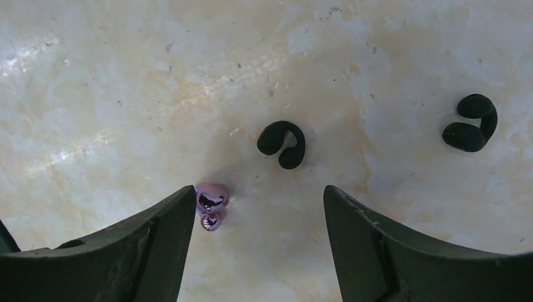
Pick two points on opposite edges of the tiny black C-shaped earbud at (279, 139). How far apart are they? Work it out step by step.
Actual size: about 2.6 cm
Endpoints: (264, 128), (303, 157)
Size in the image = sqrt((303 - 264)^2 + (157 - 128)^2) = 49 px
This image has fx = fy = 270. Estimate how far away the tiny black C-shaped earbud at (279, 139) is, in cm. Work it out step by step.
Depth = focal length * actual size / size in the image = 270 * 2.6 / 49 = 14.3 cm
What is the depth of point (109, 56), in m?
0.154
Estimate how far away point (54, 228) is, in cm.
19.5
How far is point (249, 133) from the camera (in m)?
0.155
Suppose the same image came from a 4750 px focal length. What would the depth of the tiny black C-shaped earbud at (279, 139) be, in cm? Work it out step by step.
Depth = focal length * actual size / size in the image = 4750 * 2.6 / 49 = 252.0 cm
